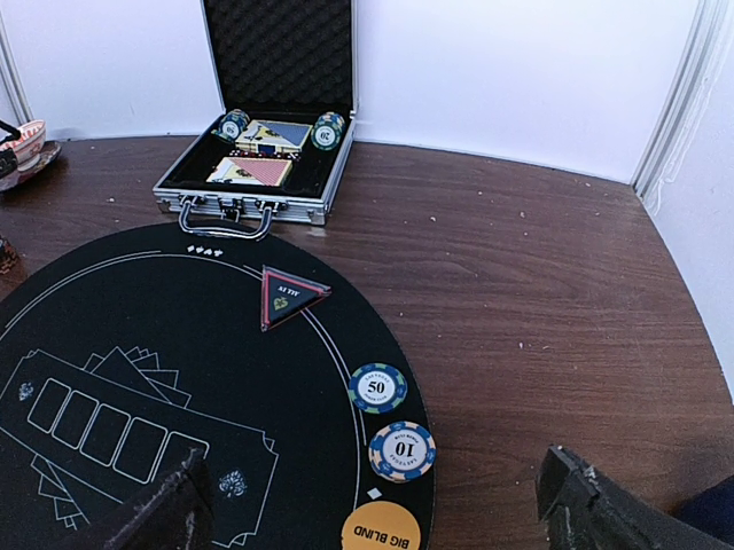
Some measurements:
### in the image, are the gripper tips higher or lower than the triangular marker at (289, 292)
lower

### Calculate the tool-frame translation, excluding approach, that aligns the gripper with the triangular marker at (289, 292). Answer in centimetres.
left 7.4 cm and down 6.3 cm

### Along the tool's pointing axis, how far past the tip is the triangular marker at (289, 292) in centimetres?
23.4 cm

